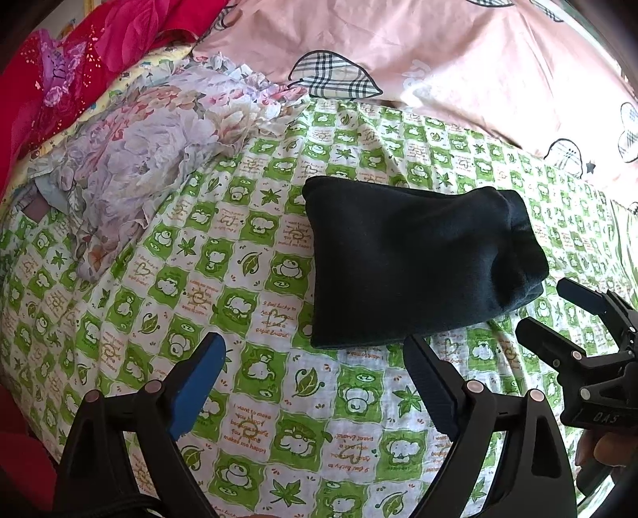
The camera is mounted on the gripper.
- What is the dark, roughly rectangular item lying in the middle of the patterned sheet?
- A folded black cloth
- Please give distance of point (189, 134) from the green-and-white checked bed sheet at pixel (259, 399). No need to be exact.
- About 332 mm.
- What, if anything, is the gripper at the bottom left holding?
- It isn't holding anything.
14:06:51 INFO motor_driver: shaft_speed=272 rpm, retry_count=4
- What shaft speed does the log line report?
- 272 rpm
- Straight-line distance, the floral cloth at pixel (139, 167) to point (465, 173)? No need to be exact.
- About 452 mm.
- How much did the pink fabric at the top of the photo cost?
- The photo can't tell us what the pink fabric cost.
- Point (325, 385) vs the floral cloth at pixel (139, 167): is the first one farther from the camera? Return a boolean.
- False
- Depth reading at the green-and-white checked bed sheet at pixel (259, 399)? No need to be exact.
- About 168 mm.
